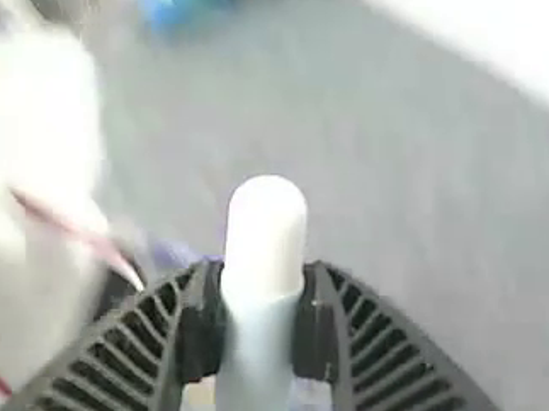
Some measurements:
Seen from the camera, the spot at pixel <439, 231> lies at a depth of 48.4 cm.
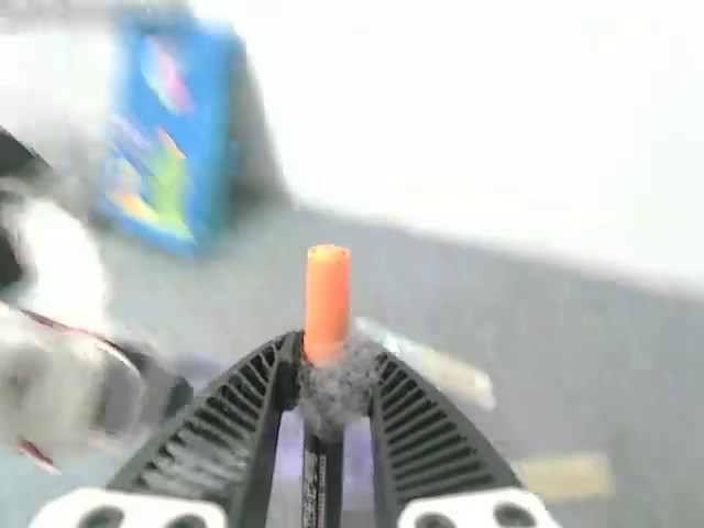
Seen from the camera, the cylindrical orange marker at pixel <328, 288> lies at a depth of 11.7 cm.
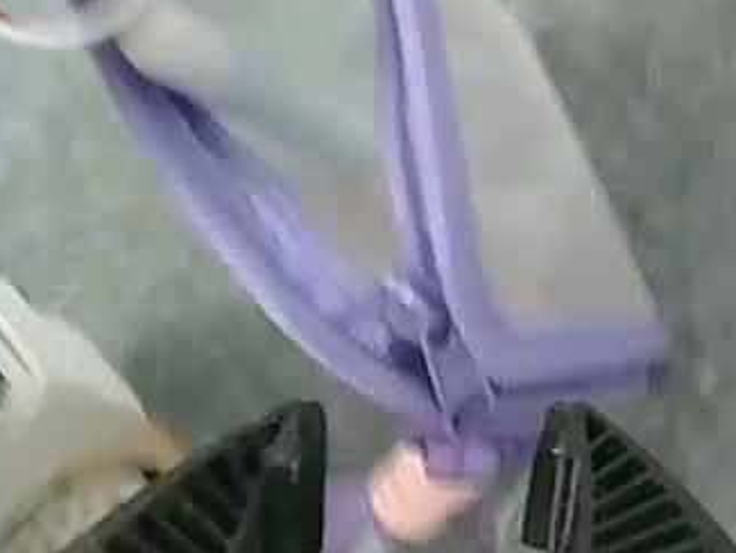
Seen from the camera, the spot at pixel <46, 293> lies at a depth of 34.4 cm.
